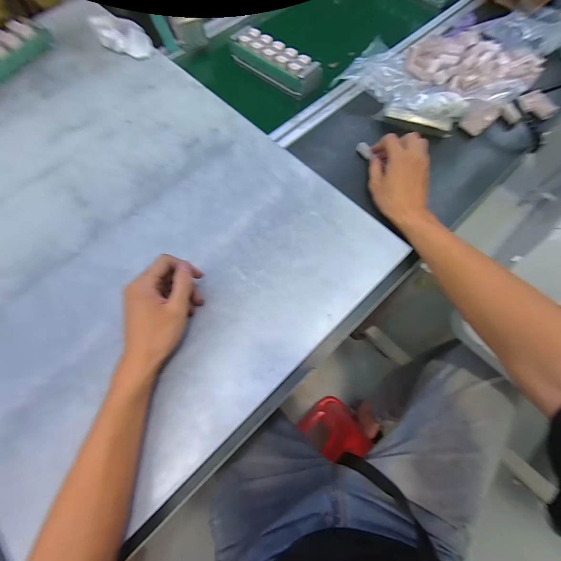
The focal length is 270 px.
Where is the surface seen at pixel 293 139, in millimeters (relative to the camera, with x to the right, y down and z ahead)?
(23, -255, 483)

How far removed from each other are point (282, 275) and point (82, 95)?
513 mm

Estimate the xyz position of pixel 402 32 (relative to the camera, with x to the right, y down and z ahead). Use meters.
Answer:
(0.323, -0.655, 0.707)

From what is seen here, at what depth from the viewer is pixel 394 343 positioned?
95.1 centimetres

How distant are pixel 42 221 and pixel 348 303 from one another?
1.493 feet

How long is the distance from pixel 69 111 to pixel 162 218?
1.012ft

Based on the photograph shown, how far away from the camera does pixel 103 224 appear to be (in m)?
0.395

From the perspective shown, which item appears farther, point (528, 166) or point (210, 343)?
point (528, 166)

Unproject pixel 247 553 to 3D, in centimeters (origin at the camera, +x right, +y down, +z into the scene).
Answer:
(-4.8, 39.8, 39.0)

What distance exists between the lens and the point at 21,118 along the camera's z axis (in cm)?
48.5

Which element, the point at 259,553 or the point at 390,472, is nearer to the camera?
the point at 259,553

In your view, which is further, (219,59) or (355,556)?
(219,59)

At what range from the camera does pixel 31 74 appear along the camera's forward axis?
0.521 m

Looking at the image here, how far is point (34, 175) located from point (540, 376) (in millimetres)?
705

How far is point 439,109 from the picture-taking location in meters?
0.445

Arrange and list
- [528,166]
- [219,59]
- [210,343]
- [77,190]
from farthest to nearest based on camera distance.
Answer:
[219,59], [528,166], [77,190], [210,343]

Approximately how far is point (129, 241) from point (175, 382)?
0.691 feet

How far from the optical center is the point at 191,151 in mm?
435

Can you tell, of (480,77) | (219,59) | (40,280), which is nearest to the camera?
(40,280)

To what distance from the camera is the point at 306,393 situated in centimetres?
101.7

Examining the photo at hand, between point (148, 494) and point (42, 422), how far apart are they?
0.506ft

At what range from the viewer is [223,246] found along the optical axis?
375 mm

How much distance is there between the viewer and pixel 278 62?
517 millimetres
